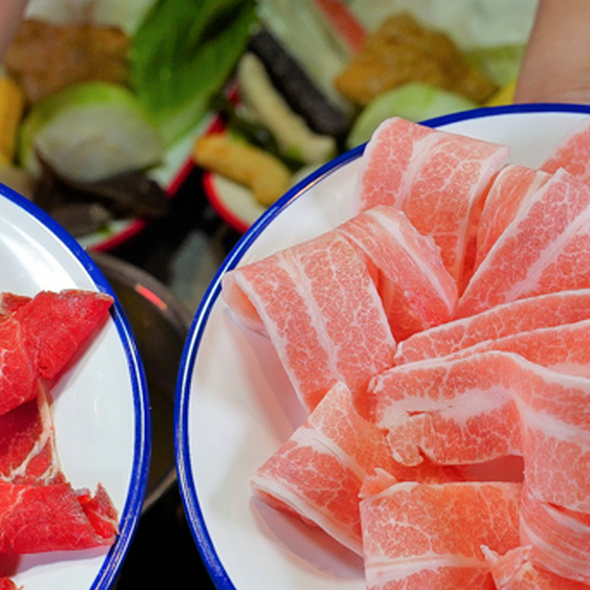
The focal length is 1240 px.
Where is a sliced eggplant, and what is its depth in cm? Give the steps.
Location: (298, 86)
Edges: (253, 33), (341, 133)
Size in the image = √((341 - 253)² + (133 - 33)²) = 133 px
Actual size ≈ 7.1 cm
Depth = focal length × actual size / size in the image = 1240 × 7.1 / 133 = 66.2 cm
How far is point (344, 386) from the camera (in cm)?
37.6
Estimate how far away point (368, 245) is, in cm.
37.9
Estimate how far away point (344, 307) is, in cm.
37.4
